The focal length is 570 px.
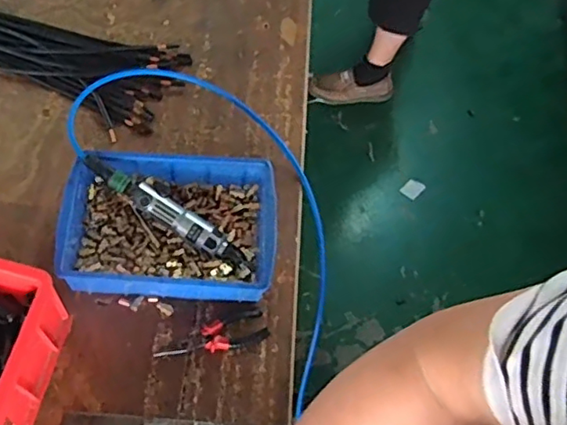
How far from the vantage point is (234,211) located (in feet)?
2.855

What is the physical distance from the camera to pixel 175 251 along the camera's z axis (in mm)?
824

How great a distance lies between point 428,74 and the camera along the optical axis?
2024 mm

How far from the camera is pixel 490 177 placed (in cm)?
194.9

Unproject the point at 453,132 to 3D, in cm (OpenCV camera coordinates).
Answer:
(51.7, -24.9, 197.5)

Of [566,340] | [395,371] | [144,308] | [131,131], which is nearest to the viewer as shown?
[566,340]

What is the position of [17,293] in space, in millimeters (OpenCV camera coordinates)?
(-342, 106, 687)

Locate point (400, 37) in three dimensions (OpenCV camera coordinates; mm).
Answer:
(315, -496, 1749)

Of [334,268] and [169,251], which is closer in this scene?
[169,251]

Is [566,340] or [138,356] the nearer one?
[566,340]

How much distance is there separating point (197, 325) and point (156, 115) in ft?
1.229

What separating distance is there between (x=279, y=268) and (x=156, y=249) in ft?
0.604

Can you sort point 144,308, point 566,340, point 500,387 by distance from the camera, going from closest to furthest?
point 566,340
point 500,387
point 144,308

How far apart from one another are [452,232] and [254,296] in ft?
3.920

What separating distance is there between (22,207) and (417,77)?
1.476 m

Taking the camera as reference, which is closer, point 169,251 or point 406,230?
point 169,251

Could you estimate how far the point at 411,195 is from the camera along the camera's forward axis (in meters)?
1.880

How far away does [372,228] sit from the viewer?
1.793m

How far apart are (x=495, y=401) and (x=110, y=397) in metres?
0.553

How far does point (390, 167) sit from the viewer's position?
75.05 inches

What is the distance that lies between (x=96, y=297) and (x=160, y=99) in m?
0.365

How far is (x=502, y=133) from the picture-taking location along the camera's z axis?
1.999 metres

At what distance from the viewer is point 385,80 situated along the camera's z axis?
1926 mm
